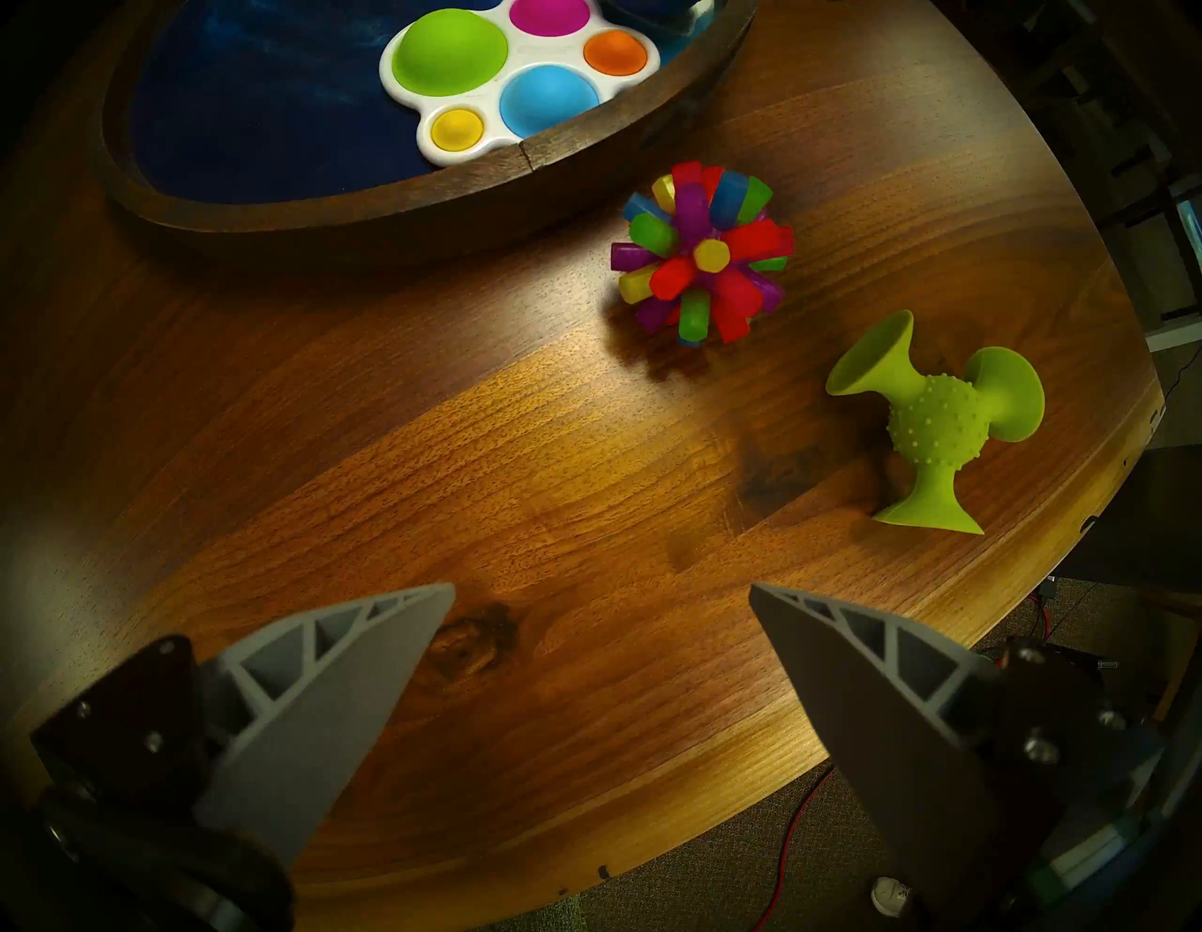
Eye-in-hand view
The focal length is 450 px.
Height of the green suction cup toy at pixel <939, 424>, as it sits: 4.5 cm
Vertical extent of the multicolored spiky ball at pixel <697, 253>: 6.8 cm
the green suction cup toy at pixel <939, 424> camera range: 18.8 cm
